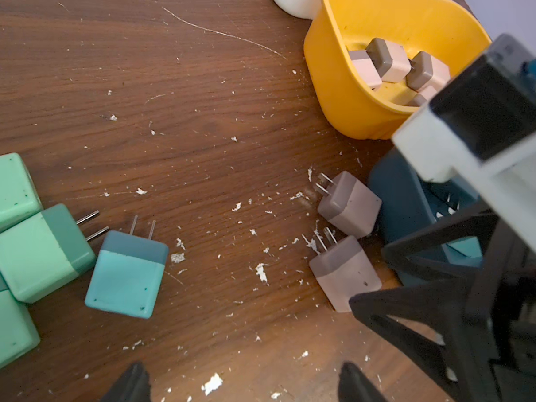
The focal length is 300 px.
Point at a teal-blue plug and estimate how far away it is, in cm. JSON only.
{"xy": [127, 273], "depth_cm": 18.9}
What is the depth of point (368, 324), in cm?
19.1
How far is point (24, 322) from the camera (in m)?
0.167
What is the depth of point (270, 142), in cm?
29.2
